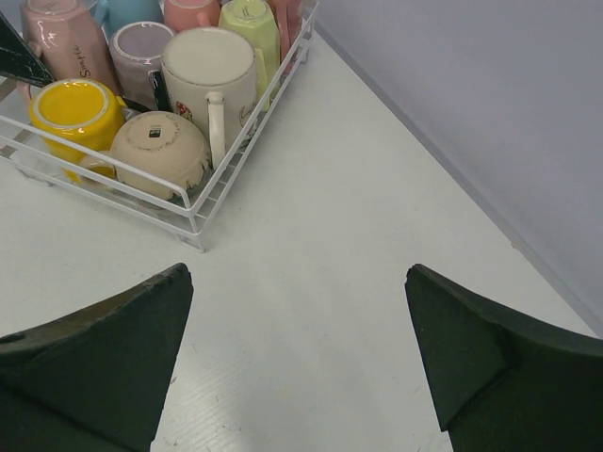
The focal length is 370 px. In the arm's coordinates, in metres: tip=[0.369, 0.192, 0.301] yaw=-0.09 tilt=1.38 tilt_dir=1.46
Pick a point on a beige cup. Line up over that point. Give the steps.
Beige cup: at (157, 143)
Spot straight below the gripper: (270, 370)
Offset right in the picture ≈ -0.123 m
Offset up in the picture ≈ 0.187 m
Picture right, in the arm's axes = (cos(yaw), sin(yaw)) = (cos(-0.09), sin(-0.09)) = (0.996, -0.090)
Picture up, in the arm's axes = (-sin(yaw), cos(yaw)) = (0.090, 0.996)
Move = offset right * picture right + offset up * picture up = -0.123 * (0.996, -0.090) + 0.187 * (0.090, 0.996) = (-0.106, 0.197) m
Goal = tip + move = (0.369, 0.192) + (-0.106, 0.197) = (0.263, 0.389) m
Distance to move = sqrt((-0.106)^2 + 0.197^2) = 0.224 m
Lined up before the move (within 0.02 m)? 0.224 >= 0.02, so no
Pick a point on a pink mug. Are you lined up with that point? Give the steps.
Pink mug: at (61, 32)
Spot straight below the gripper: (270, 370)
Offset right in the picture ≈ -0.237 m
Offset up in the picture ≈ 0.302 m
Picture right, in the arm's axes = (cos(yaw), sin(yaw)) = (cos(-0.09), sin(-0.09)) = (0.996, -0.090)
Picture up, in the arm's axes = (-sin(yaw), cos(yaw)) = (0.090, 0.996)
Move = offset right * picture right + offset up * picture up = -0.237 * (0.996, -0.090) + 0.302 * (0.090, 0.996) = (-0.209, 0.322) m
Goal = tip + move = (0.369, 0.192) + (-0.209, 0.322) = (0.160, 0.514) m
Distance to move = sqrt((-0.209)^2 + 0.322^2) = 0.384 m
Lined up (within 0.02 m)? 0.384 >= 0.02, so no
